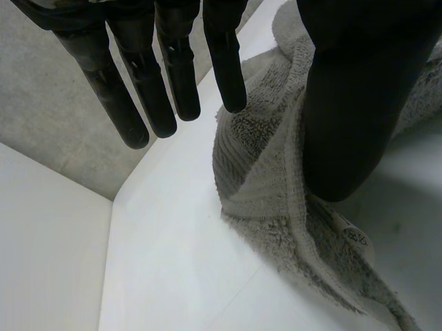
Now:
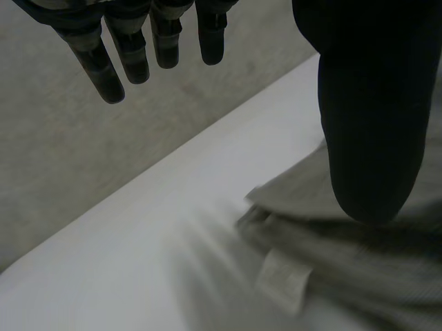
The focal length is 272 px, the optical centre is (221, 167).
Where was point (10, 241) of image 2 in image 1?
[111, 170]
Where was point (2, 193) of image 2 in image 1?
[90, 130]
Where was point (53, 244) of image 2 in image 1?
[146, 163]
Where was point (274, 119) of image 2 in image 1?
out of view
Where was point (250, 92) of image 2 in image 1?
out of view
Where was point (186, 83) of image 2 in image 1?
out of view
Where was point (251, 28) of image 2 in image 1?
out of view
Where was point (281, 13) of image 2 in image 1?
out of view
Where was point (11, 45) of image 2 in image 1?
out of view
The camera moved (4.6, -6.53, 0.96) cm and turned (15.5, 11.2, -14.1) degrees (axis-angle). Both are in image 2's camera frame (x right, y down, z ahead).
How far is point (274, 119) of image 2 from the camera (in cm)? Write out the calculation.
Same point in image 1: out of view, so can't triangulate
Depth ~ 52.1 cm
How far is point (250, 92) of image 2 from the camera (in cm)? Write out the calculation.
Same point in image 1: out of view, so can't triangulate
Depth ~ 75.1 cm
